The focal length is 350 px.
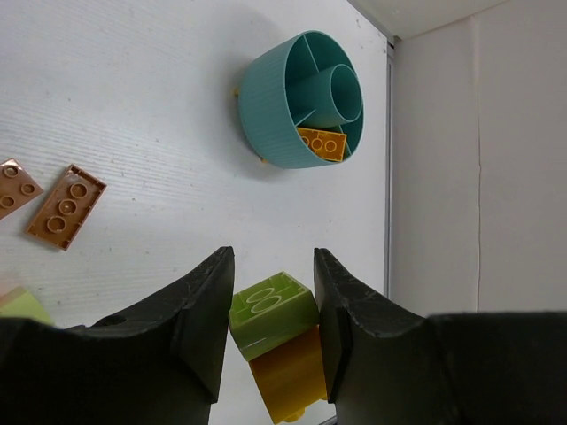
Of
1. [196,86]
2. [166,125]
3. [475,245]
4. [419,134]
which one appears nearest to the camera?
[166,125]

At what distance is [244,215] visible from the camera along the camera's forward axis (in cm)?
42.4

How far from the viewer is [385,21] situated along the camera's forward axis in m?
0.716

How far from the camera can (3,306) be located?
23.3 centimetres

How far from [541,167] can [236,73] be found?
0.528 metres

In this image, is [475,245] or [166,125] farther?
[475,245]

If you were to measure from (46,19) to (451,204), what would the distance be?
0.668 metres

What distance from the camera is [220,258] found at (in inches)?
4.99

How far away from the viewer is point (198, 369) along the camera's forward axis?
0.086m

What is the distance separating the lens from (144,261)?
334mm

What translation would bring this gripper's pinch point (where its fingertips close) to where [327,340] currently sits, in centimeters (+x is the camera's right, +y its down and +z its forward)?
(1.7, 1.8, -5.2)

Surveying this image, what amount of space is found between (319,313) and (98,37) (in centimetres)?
32.5

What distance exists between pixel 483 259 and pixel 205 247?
1.692 feet

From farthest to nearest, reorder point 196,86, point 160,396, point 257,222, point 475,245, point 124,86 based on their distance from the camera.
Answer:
point 475,245
point 257,222
point 196,86
point 124,86
point 160,396

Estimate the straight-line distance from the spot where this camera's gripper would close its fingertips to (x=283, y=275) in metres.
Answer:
0.012

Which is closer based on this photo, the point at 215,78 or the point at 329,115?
the point at 329,115

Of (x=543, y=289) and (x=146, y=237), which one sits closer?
(x=146, y=237)

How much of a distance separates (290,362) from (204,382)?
40 mm

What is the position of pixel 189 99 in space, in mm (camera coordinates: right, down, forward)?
(-104, -127, 372)

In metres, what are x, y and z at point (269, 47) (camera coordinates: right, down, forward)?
(-0.022, -0.228, 0.462)

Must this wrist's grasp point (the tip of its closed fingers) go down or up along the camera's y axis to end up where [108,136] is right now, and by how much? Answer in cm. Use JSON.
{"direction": "up", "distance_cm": 8.9}

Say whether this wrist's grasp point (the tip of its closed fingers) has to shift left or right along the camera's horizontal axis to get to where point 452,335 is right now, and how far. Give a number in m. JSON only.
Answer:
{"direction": "right", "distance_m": 0.022}

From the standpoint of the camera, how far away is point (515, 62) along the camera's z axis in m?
0.623

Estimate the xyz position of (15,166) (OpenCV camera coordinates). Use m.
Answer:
(-0.199, -0.038, 0.252)

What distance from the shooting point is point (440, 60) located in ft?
2.350

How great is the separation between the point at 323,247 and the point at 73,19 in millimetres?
405

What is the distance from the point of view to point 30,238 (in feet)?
0.881
